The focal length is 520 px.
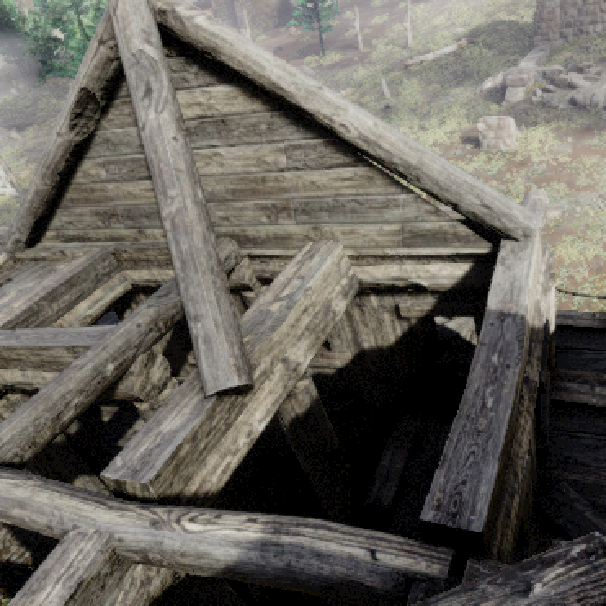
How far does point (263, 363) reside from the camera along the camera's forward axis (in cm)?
532

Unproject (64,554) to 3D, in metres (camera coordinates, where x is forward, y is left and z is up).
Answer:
(3.64, 1.58, -1.71)

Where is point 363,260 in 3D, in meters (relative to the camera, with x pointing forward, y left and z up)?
(7.08, -0.85, 0.55)

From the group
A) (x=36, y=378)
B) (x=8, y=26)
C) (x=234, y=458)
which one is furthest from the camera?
(x=8, y=26)

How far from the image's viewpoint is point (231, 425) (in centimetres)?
488

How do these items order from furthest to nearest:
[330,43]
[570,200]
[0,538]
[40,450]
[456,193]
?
1. [330,43]
2. [570,200]
3. [0,538]
4. [456,193]
5. [40,450]

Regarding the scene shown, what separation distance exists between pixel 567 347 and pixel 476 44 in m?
33.4

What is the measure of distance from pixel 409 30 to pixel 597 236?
3478cm

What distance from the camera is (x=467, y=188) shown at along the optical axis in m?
5.80

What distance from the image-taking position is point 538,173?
1811 centimetres

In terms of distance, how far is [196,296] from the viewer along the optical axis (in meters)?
4.85

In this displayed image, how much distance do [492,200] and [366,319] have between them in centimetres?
274

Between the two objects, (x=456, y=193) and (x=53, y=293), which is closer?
(x=456, y=193)

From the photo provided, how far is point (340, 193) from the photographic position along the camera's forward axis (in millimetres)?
6648

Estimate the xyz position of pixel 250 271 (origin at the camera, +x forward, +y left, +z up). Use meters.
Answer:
(8.00, 0.72, 0.43)

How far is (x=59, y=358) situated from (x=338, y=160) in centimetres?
397

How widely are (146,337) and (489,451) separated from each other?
13.7 feet

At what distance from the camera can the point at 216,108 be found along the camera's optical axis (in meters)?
6.83

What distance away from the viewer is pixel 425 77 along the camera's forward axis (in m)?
33.6

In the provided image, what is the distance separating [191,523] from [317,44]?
59.4 metres

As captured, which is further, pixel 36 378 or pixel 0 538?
pixel 0 538

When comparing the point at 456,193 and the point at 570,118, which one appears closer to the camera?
the point at 456,193

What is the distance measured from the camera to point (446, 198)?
594 cm
